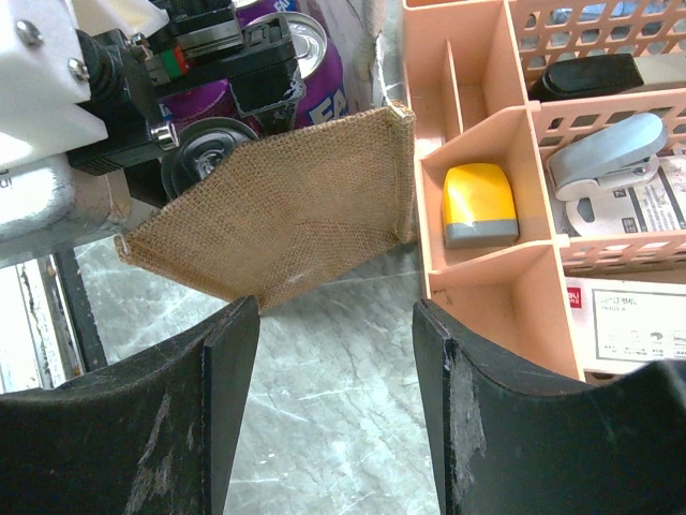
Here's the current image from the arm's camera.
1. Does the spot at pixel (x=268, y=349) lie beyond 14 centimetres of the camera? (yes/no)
Yes
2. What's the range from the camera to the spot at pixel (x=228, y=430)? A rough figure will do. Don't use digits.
Eleven centimetres
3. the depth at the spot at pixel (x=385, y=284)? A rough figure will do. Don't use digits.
Thirty centimetres
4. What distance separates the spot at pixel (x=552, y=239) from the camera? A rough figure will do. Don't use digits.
Twenty-one centimetres
